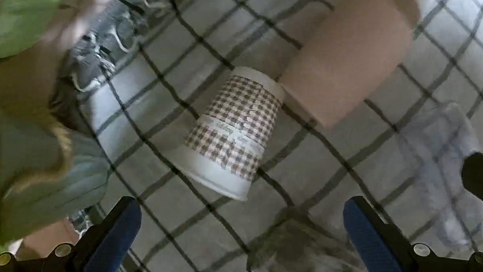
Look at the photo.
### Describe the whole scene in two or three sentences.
A paper cup with a brown-and-white checked pattern lies on its side on a pale cloth with dark crossing lines. Around it are a plain tan object, some clear plastic items and a greenish item with a rope-like cord. Dark gripper fingers reach in from the bottom corners.

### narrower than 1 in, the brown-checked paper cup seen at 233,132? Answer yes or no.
No

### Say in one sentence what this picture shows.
The picture shows a gripper's view of a brown-checked paper cup lying on a checked cloth among several other items.

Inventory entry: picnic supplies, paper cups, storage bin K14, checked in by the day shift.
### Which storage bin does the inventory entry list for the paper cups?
The paper cups are listed in storage bin K14.

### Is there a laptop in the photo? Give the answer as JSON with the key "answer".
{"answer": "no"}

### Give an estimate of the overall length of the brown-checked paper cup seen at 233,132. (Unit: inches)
3.8

